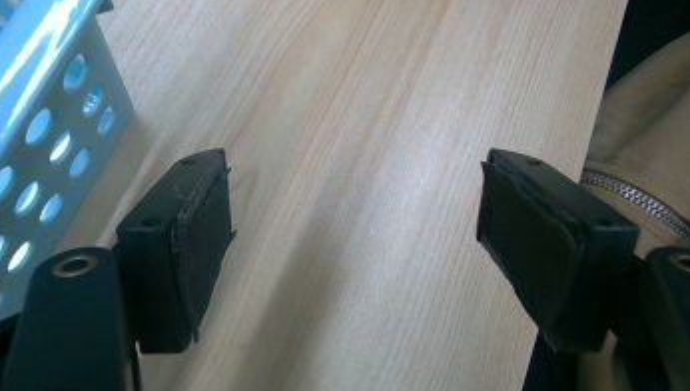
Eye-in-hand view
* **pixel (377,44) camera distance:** 7.1 inches
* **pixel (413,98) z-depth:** 7.1 inches
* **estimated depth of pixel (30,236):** 4.6 inches
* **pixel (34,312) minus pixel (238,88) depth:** -4.1 inches
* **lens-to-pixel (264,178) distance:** 6.2 inches
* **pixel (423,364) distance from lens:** 6.2 inches
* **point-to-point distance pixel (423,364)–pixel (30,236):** 5.2 inches
